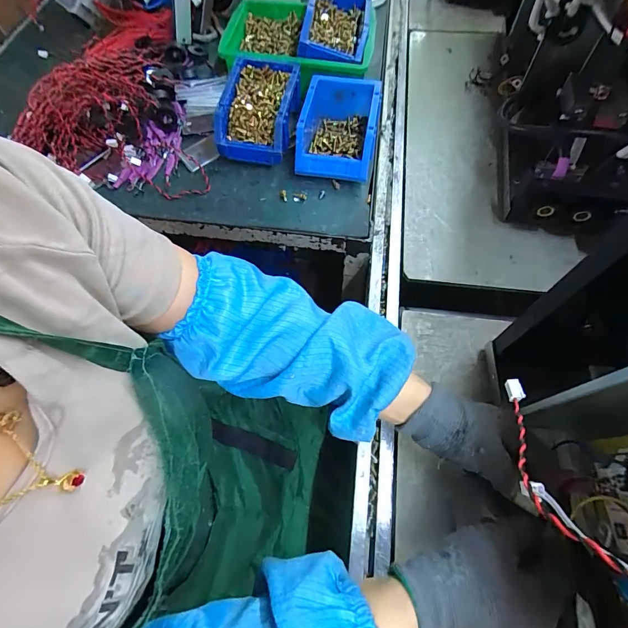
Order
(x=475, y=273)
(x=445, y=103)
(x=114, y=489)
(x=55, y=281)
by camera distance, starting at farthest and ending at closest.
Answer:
(x=445, y=103), (x=475, y=273), (x=114, y=489), (x=55, y=281)

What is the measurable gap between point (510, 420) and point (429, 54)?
0.789 metres

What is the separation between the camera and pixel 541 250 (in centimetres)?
50.6

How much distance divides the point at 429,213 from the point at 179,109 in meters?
0.447

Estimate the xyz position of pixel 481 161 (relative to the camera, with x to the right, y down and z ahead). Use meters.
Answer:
(0.285, -0.260, 0.594)

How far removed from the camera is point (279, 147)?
52.2 centimetres

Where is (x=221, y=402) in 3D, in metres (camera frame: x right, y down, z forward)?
(-0.117, 0.111, 0.474)

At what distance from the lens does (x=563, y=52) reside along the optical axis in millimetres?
503

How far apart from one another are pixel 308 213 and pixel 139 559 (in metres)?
0.426

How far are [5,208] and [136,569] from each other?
21.4cm

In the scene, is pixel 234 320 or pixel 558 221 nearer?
pixel 234 320

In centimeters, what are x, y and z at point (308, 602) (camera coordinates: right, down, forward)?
(-0.3, 19.5, 26.4)

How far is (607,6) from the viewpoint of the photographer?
42.2 centimetres

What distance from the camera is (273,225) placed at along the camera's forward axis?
509 millimetres

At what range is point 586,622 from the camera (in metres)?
0.307

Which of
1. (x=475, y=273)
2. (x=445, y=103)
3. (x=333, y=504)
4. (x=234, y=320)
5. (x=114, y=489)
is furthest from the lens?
(x=445, y=103)

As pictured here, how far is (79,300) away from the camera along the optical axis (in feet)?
0.711

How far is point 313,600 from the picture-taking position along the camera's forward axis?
0.266 metres

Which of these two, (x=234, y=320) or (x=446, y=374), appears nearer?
(x=234, y=320)

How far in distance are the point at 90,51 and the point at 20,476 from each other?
0.684 m

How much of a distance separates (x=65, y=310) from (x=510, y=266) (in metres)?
0.512

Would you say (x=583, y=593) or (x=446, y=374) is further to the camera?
(x=446, y=374)

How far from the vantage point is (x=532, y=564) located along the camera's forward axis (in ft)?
0.947
